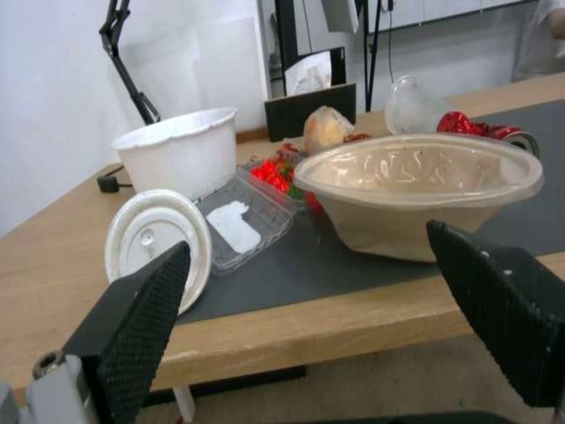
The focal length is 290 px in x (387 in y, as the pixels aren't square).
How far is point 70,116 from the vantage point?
2.495 ft

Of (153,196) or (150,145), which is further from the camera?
(150,145)

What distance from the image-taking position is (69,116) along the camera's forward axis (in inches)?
29.94

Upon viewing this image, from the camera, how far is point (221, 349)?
226 mm

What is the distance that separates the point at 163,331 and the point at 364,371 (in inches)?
43.02

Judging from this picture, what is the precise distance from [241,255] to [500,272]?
0.251 m

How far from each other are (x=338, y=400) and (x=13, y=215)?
110.5cm

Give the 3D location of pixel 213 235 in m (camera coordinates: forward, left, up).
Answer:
(0.370, 0.090, -0.017)

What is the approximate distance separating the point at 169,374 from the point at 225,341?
0.049 meters

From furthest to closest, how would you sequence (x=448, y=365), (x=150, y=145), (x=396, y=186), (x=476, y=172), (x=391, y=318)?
(x=448, y=365) > (x=150, y=145) > (x=396, y=186) > (x=476, y=172) > (x=391, y=318)

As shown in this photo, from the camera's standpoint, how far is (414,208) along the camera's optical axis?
0.672ft

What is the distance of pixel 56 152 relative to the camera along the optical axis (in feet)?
2.574

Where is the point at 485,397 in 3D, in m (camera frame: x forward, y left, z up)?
(0.925, -0.654, -0.435)

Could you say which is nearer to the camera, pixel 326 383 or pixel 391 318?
pixel 391 318

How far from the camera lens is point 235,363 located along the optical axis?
0.227 meters

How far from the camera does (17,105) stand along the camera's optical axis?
29.19 inches

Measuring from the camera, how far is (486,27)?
261.0 centimetres

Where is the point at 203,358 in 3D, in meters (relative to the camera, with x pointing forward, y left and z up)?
(0.225, 0.063, -0.083)

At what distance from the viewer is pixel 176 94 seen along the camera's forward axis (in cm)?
76.0

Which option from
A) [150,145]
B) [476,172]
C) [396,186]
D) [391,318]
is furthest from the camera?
[150,145]

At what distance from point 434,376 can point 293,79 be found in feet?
2.931

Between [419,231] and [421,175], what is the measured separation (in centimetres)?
9.0

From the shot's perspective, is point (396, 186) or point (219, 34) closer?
point (396, 186)
